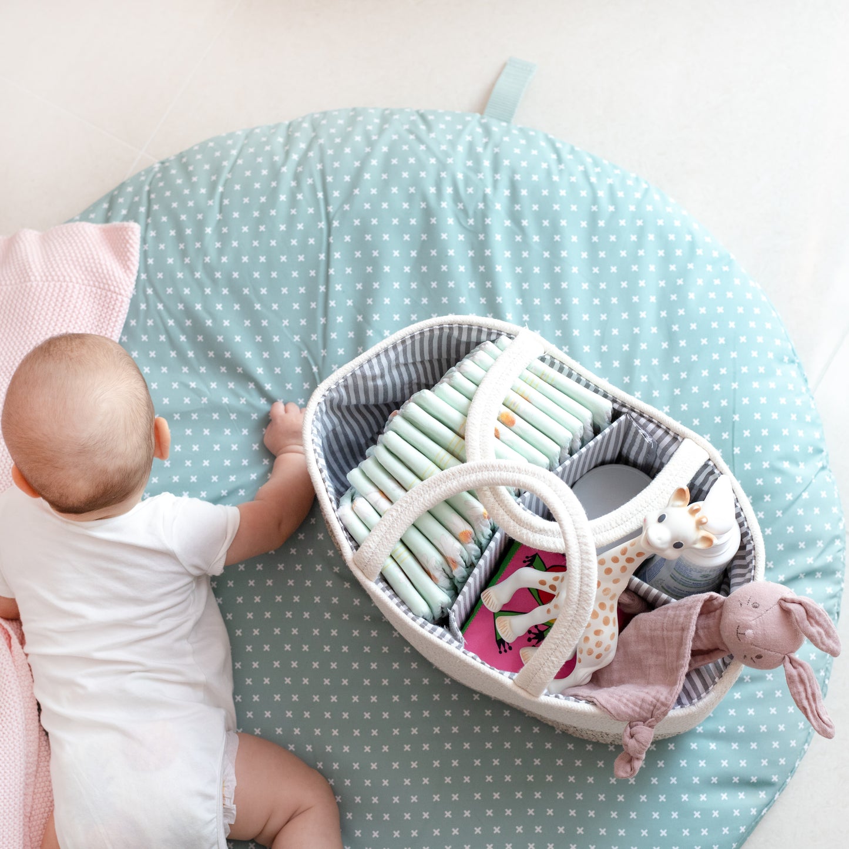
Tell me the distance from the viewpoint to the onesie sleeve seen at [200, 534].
964 mm
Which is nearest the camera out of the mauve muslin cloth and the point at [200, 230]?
The mauve muslin cloth
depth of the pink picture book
955 mm
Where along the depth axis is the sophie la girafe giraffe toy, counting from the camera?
883 mm
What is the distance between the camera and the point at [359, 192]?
1113 mm
